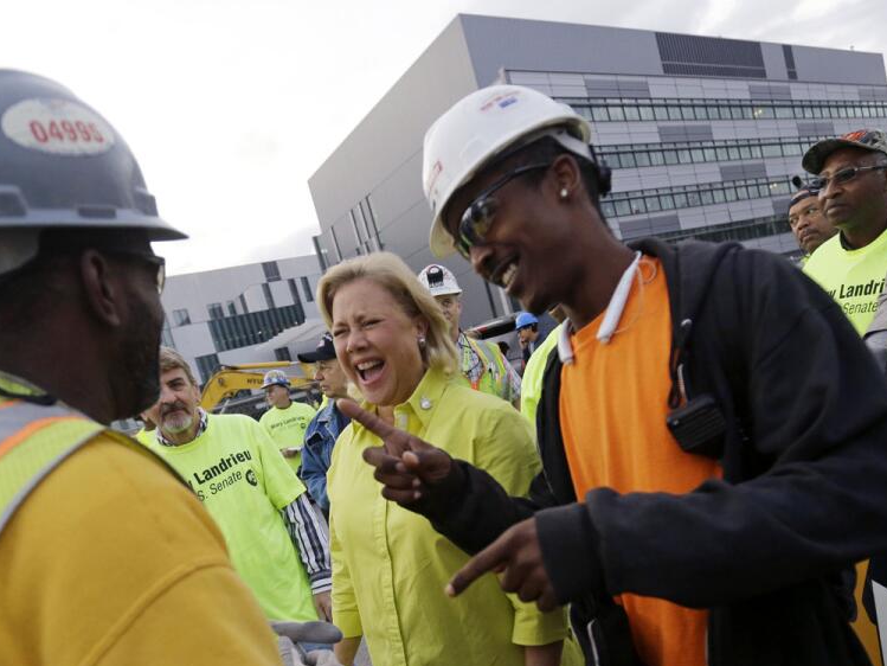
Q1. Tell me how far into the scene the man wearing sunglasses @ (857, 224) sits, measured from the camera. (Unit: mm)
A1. 2109

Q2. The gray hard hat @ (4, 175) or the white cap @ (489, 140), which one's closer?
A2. gray hard hat

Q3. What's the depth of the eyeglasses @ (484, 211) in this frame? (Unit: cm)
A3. 97.4

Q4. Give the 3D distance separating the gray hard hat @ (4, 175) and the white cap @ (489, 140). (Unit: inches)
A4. 22.0

